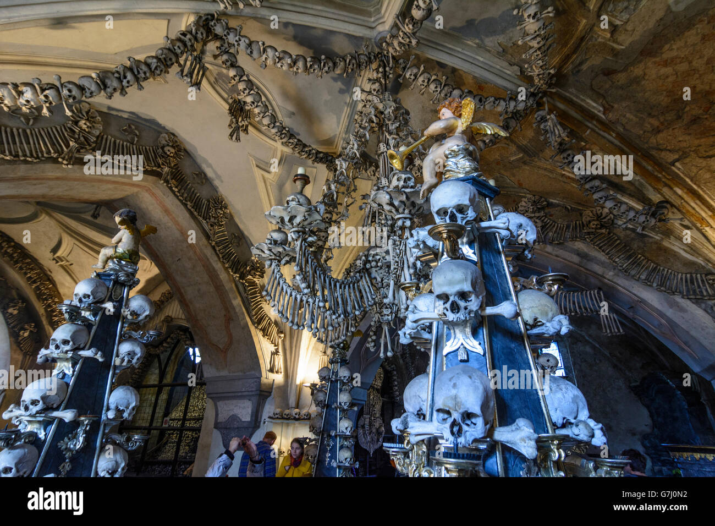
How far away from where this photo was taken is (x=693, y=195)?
4250 mm

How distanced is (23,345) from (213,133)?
5.15 m

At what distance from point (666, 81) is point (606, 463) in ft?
13.6

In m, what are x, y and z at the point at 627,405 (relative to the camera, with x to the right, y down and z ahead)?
(5.53, 2.91, 7.92)

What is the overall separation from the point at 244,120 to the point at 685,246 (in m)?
5.20

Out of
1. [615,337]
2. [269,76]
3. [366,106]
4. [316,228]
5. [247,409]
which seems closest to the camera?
[316,228]

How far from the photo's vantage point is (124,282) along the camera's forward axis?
2.14 meters

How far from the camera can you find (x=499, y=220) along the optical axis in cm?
149

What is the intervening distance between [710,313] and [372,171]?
4.69m

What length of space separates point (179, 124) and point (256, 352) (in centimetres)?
303

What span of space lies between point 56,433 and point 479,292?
1786mm

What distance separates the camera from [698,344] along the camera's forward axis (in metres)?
5.18

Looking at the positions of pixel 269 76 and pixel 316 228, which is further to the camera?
pixel 269 76

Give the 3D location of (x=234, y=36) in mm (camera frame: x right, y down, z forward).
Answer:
(-924, -1698, 2896)

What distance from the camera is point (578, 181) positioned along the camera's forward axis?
4496mm

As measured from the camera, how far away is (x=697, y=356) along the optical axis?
17.4ft

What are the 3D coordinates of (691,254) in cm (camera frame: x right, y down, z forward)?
(402, -10, 466)

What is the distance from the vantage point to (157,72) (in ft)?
8.57

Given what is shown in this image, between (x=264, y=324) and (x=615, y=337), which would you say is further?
(x=615, y=337)

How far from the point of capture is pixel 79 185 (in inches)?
167

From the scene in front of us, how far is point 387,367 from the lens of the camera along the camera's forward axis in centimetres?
901

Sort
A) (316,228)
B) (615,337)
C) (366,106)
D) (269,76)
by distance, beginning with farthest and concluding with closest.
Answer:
(615,337)
(269,76)
(366,106)
(316,228)
